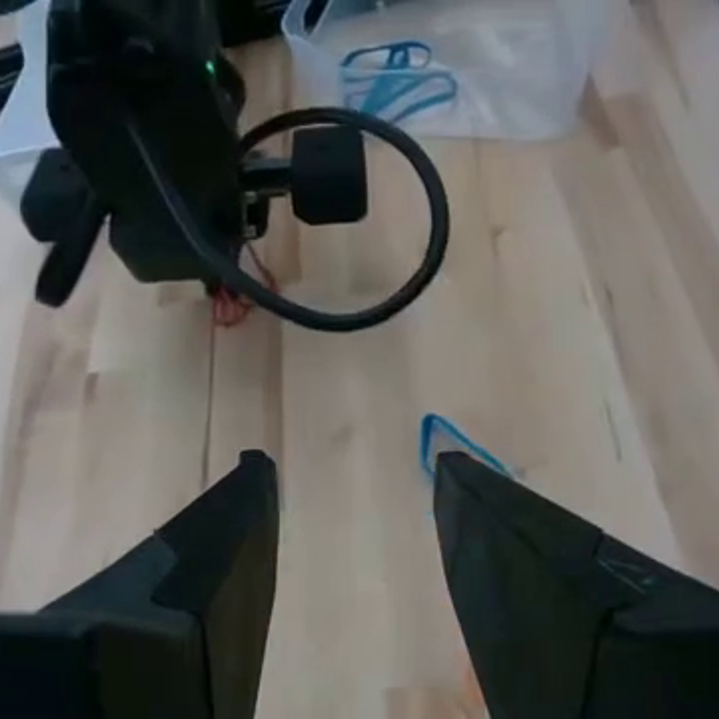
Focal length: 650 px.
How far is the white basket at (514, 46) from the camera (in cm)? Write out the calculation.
Actual span ~ 20.2 cm
Edges: (296, 69), (590, 69)
Apparent span = 590 - 296 = 294 px
Depth = focal length * actual span / apparent span = 650 * 20.2 / 294 = 44.7 cm
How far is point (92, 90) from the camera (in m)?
0.219
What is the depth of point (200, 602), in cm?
6.0
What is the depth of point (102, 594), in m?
0.061
